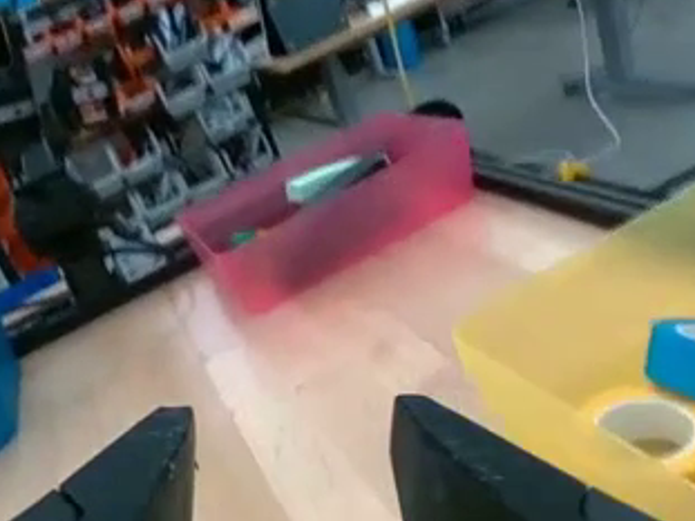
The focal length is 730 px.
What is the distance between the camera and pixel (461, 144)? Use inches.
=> 26.1
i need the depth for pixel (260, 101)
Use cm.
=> 244.3
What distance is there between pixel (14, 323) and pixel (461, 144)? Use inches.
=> 19.9
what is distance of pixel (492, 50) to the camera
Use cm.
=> 464.3
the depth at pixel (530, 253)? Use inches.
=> 22.3
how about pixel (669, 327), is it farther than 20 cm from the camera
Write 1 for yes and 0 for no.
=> 1
